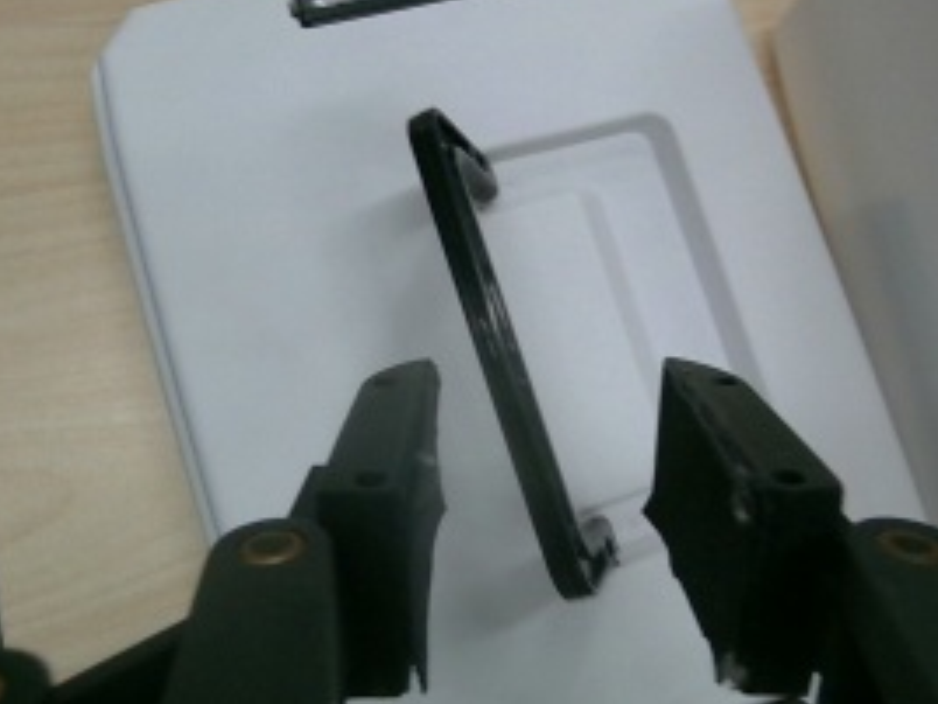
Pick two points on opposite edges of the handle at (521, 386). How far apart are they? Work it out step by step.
True size ≈ 10.3 cm
Opposite edges: (436, 111), (586, 593)
Size in pixels = √((586 - 436)² + (593 - 111)²) = 505 px
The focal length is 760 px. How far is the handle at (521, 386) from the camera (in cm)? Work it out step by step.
Distance = focal length · true size / size in pixels = 760 · 10.3 / 505 = 15.5 cm
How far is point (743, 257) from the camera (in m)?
0.203
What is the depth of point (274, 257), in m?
0.183
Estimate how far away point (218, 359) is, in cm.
17.8
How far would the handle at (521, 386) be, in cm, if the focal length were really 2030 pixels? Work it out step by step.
Distance = focal length · true size / size in pixels = 2030 · 10.3 / 505 = 41.4 cm
